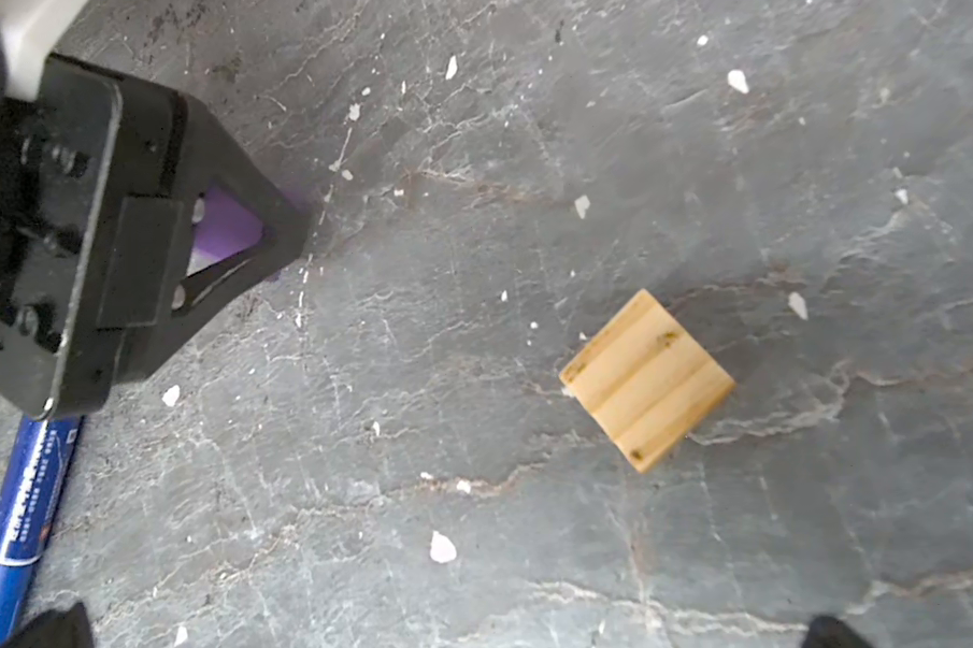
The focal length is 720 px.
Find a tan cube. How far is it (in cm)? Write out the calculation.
Position in the image: (646, 379)
Edge pixels: (599, 425), (691, 335)
Size in pixels = sqrt((691 - 599)^2 + (425 - 335)^2) = 129 px
Actual size: about 3.0 cm
Distance = focal length * actual size / size in pixels = 720 * 3.0 / 129 = 16.7 cm
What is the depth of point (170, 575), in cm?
23.9
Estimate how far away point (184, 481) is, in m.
0.243
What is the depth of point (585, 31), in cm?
21.1
